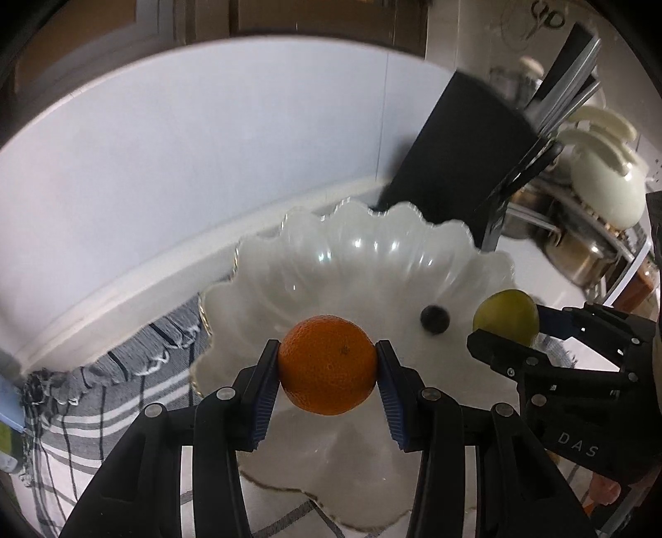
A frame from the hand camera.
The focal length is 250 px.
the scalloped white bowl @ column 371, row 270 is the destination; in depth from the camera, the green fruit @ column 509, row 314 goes farther
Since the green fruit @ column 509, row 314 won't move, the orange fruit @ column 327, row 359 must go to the right in the image to meet it.
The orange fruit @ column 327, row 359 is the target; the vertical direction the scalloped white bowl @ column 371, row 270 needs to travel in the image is down.
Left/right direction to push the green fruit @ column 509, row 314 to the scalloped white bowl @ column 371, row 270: left.
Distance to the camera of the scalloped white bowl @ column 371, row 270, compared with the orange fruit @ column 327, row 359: farther.
